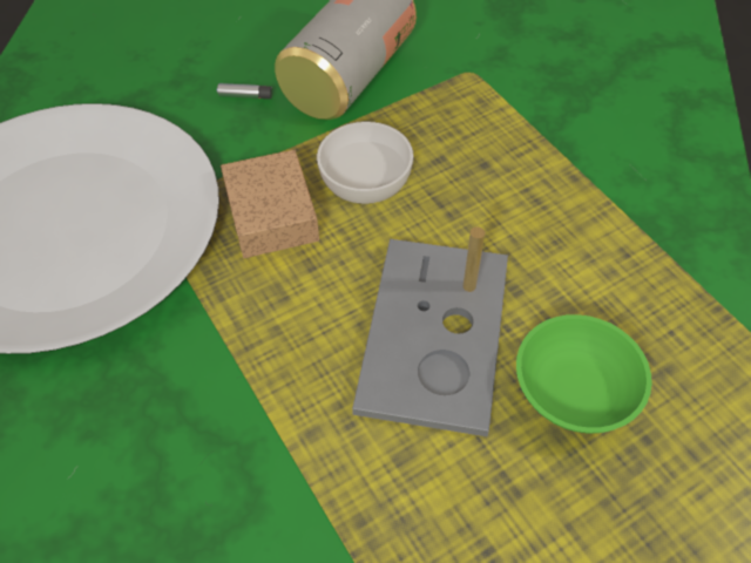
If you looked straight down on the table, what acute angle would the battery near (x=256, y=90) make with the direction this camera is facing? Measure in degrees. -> 84
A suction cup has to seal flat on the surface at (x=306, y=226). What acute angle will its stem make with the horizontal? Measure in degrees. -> 1
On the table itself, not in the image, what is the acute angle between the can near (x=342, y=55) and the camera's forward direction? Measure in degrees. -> 30
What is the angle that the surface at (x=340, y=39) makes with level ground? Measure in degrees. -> 24
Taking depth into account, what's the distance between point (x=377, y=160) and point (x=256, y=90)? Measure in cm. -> 12
